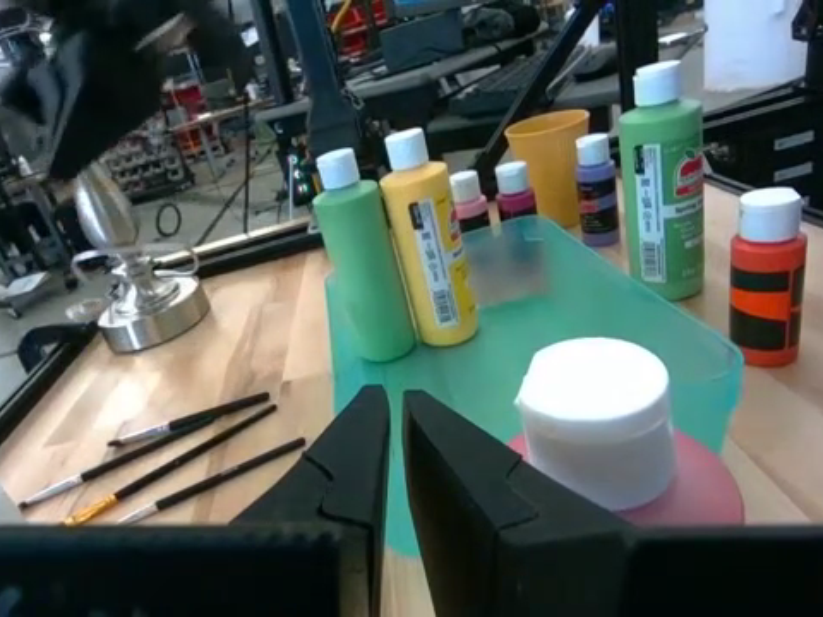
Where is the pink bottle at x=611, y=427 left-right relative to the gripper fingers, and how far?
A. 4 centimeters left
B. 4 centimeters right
B

